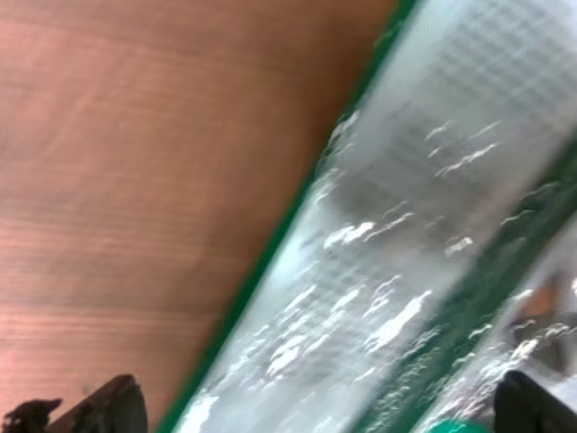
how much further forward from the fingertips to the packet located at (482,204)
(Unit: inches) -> Around 2.3 in to go.
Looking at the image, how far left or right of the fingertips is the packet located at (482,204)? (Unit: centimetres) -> Close to 4.4 cm right.
